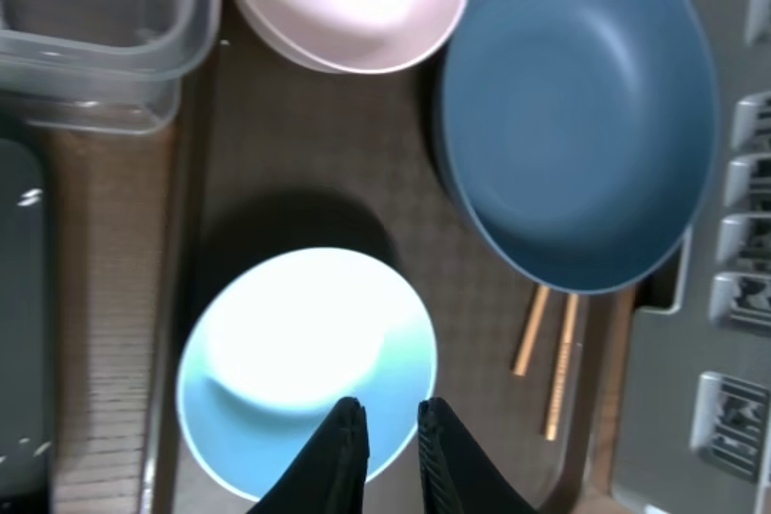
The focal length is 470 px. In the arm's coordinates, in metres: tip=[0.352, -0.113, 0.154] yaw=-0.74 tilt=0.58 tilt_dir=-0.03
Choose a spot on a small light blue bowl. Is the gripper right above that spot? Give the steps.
Small light blue bowl: at (246, 440)
Spot straight below the gripper: (248, 299)
Error right in the image ~ -0.004 m
Error up in the image ~ -0.068 m
Image right, in the arm's axes = (cos(yaw), sin(yaw)) = (cos(-0.74), sin(-0.74)) = (0.738, -0.674)
Image up, in the arm's axes = (-sin(yaw), cos(yaw)) = (0.674, 0.738)
Move = error right * image right + error up * image up = -0.004 * (0.738, -0.674) + (-0.068) * (0.674, 0.738) = (-0.049, -0.047) m
Target = tip + move = (0.352, -0.113) + (-0.049, -0.047) = (0.303, -0.160) m
Length of the move = sqrt((-0.049)**2 + (-0.047)**2) = 0.068 m
Lined up (within 0.02 m)? 0.068 >= 0.02, so no
